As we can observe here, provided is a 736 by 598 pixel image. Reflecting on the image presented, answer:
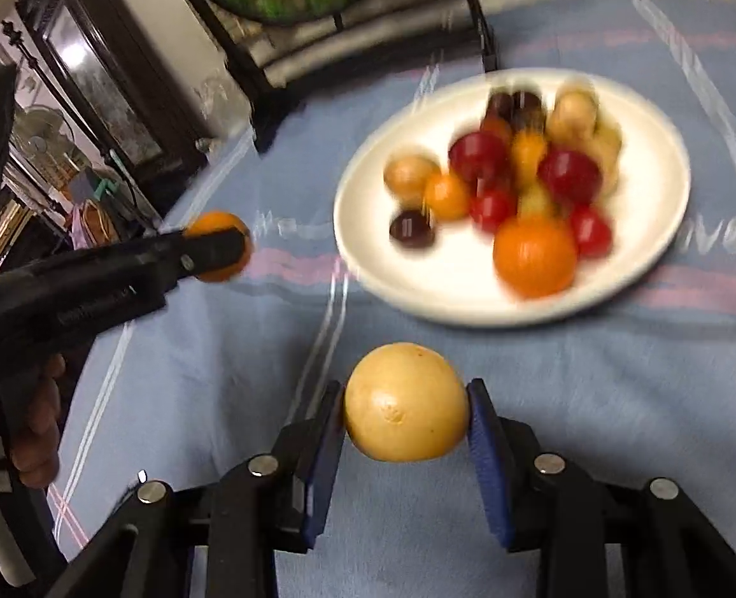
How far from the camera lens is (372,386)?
0.108 m

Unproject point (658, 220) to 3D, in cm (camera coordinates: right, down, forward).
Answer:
(16.7, -4.6, 17.7)

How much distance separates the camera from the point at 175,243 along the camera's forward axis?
0.146m

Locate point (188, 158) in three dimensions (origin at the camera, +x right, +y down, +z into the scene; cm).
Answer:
(-75.7, -56.9, 142.9)

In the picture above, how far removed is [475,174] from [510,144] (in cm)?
3.0

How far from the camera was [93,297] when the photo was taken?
94 millimetres

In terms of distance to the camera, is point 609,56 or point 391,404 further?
point 609,56

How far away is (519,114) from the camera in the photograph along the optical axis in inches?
10.49

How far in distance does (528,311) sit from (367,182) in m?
0.187

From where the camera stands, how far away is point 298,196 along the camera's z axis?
39.2 centimetres

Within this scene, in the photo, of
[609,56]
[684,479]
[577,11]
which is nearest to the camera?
[684,479]

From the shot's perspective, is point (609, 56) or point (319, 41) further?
point (319, 41)

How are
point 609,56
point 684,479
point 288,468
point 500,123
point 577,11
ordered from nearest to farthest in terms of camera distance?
1. point 288,468
2. point 684,479
3. point 500,123
4. point 609,56
5. point 577,11

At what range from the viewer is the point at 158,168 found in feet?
5.057

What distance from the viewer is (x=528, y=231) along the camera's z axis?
18.5cm

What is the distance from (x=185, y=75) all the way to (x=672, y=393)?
70.93 inches

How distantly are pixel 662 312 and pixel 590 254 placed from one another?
52 mm

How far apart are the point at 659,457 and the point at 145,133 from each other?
183.6 cm

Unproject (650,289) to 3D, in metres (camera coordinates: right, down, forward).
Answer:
(0.155, -0.005, 0.175)

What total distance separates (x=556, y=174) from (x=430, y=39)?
0.335 metres

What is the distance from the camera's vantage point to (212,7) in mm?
416

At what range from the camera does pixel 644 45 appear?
0.887ft

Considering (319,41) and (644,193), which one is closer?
(644,193)
